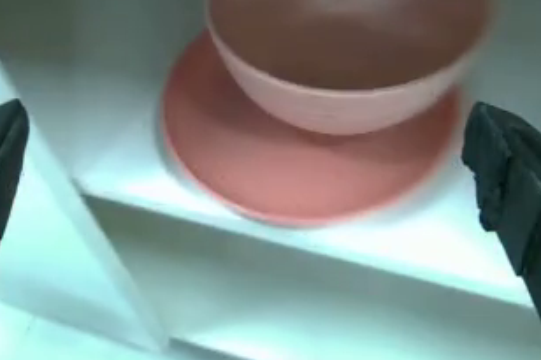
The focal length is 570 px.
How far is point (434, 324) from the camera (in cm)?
50.4
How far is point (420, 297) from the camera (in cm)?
51.6
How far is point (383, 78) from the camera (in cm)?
31.3
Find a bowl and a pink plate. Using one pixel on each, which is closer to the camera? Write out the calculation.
Bowl: pixel (350, 0), depth ≈ 33.0 cm
Pink plate: pixel (301, 178), depth ≈ 29.4 cm
Compare the depths: 29.4 < 33.0
Closer to the camera: pink plate
